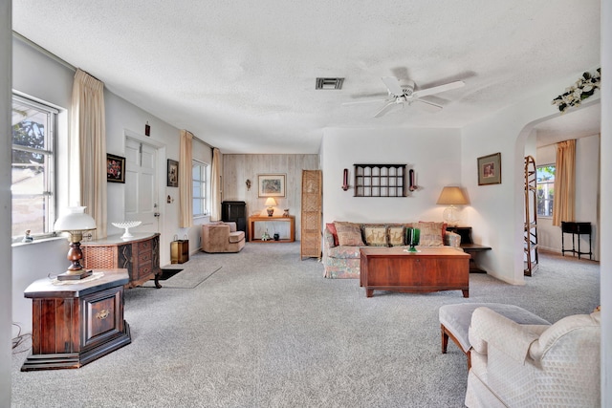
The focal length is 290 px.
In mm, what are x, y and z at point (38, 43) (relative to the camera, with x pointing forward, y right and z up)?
(2562, -2390, 1436)

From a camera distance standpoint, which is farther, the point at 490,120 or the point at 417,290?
the point at 490,120

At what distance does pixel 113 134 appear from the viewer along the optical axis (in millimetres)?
3855

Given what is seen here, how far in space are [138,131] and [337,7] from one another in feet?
12.0

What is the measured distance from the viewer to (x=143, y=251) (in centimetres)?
354

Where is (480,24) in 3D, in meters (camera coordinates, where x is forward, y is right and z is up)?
(2.22, 1.35, 1.39)

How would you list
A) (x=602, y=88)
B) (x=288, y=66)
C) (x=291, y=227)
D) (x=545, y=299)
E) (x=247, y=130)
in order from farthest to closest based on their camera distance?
(x=291, y=227) → (x=247, y=130) → (x=545, y=299) → (x=288, y=66) → (x=602, y=88)

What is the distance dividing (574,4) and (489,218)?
135 inches

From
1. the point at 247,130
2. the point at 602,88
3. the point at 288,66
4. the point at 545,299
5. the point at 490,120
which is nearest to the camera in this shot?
the point at 602,88

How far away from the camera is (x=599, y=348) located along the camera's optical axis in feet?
3.46

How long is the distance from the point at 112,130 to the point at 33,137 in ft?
3.57

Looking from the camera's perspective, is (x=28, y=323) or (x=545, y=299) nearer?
(x=28, y=323)

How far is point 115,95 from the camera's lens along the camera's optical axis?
3836 millimetres

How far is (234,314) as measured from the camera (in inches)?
119

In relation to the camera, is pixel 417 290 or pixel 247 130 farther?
pixel 247 130

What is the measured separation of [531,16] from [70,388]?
412 cm

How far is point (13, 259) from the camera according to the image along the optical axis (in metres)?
2.44

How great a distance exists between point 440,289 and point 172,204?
4774 mm

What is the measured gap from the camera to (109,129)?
379 centimetres

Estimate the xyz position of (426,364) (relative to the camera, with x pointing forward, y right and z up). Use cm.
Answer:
(210, 89, -118)

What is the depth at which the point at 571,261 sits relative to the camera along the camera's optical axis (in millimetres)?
5699

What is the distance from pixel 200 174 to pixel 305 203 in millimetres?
3084

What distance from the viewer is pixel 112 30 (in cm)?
232
